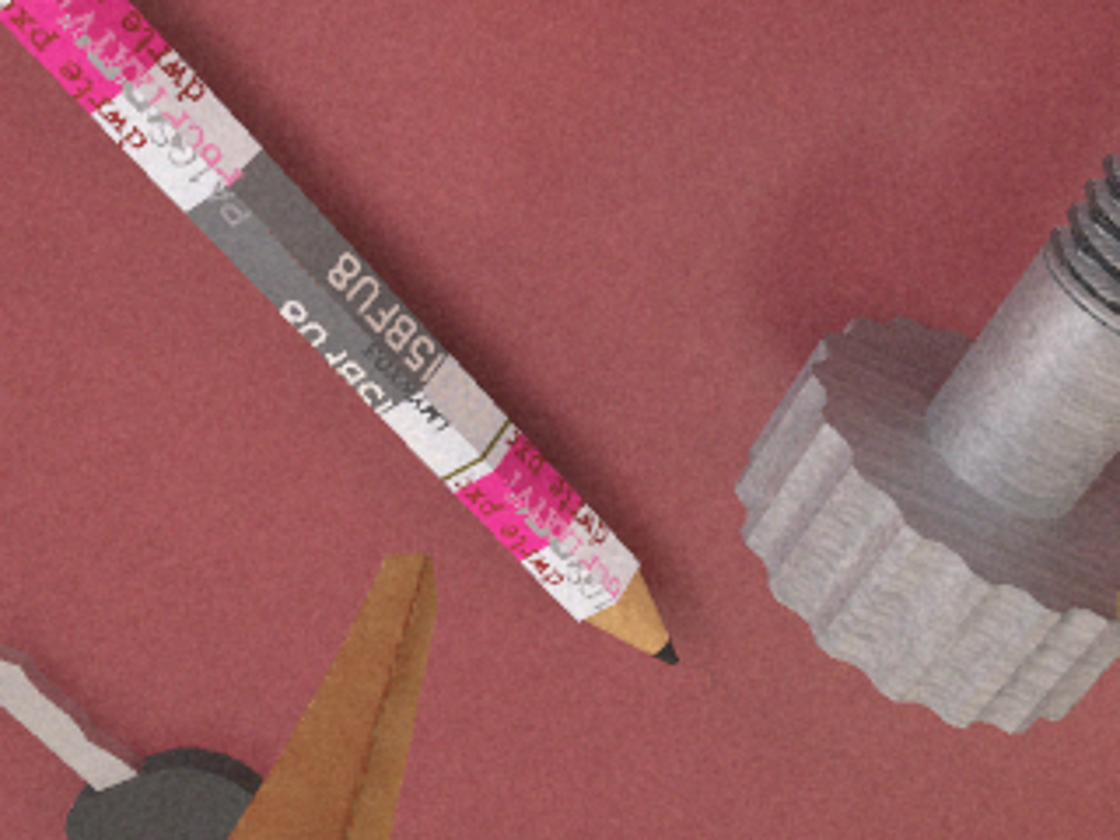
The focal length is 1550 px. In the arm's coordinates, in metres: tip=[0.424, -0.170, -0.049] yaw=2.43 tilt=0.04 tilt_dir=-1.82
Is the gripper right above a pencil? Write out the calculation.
Pencil: at (124, 75)
Where the gripper would land: (777, 506)
Gap right in the image ≈ -0.056 m
Gap up in the image ≈ 0.033 m
Image right, in the arm's axes = (cos(yaw), sin(yaw)) = (cos(2.43), sin(2.43)) = (-0.757, 0.653)
Image up, in the arm's axes = (-sin(yaw), cos(yaw)) = (-0.653, -0.757)
Move = gap right × image right + gap up × image up = -0.056 × (-0.757, 0.653) + 0.033 × (-0.653, -0.757) = (0.021, -0.062) m
Goal = tip + move = (0.424, -0.170) + (0.021, -0.062) = (0.445, -0.232) m
Length of the move = √(0.021² + (-0.062)²) = 0.065 m
Lined up (within 0.02 m)? 0.065 ≥ 0.02, so no
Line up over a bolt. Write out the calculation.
Bolt: at (995, 463)
Where the gripper would land: (777, 506)
Gap right in the image ≈ 0.019 m
Gap up in the image ≈ 0.006 m
Image right, in the arm's axes = (cos(yaw), sin(yaw)) = (cos(2.43), sin(2.43)) = (-0.757, 0.653)
Image up, in the arm's axes = (-sin(yaw), cos(yaw)) = (-0.653, -0.757)
Move = gap right × image right + gap up × image up = 0.019 × (-0.757, 0.653) + 0.006 × (-0.653, -0.757) = (-0.018, 0.008) m
Goal = tip + move = (0.424, -0.170) + (-0.018, 0.008) = (0.406, -0.162) m
Length of the move = √((-0.018)² + 0.008²) = 0.01970 m
Lined up before moving (within 0.02 m)? 0.01970 < 0.02, so yes
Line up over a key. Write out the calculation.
Key: at (127, 792)
Where the gripper would land: (777, 506)
Gap right in the image ≈ -0.079 m
Gap up in the image ≈ -0.064 m
Image right, in the arm's axes = (cos(yaw), sin(yaw)) = (cos(2.43), sin(2.43)) = (-0.757, 0.653)
Image up, in the arm's axes = (-sin(yaw), cos(yaw)) = (-0.653, -0.757)
Move = gap right × image right + gap up × image up = -0.079 × (-0.757, 0.653) + (-0.064) × (-0.653, -0.757) = (0.102, -0.003) m
Goal = tip + move = (0.424, -0.170) + (0.102, -0.003) = (0.526, -0.173) m
Length of the move = √(0.102² + (-0.003)²) = 0.102 m
Lined up before moving (within 0.02 m)? 0.102 ≥ 0.02, so no
